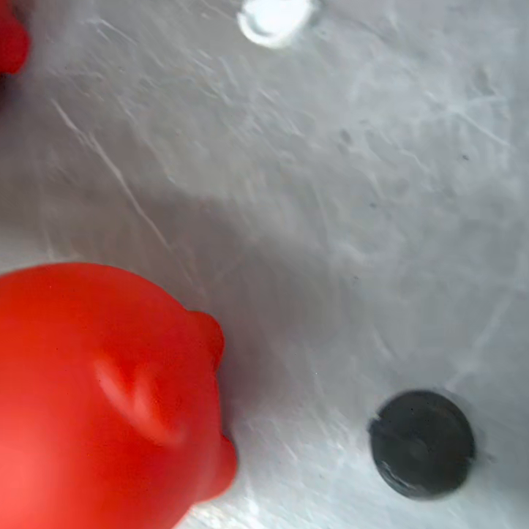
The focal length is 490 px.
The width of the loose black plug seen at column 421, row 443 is 34 millimeters.
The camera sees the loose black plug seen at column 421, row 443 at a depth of 168 millimeters.
